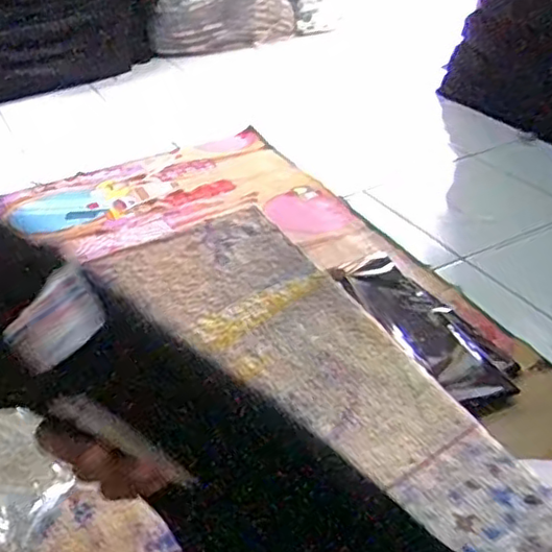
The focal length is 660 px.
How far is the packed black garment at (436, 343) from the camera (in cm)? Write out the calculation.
Edge pixels: (349, 265), (508, 399)
True size ≈ 33.7 cm
Size in the image = √((508 − 349)² + (399 − 265)²) = 208 px
Depth = focal length × true size ÷ size in the image = 660 × 33.7 ÷ 208 = 106.9 cm
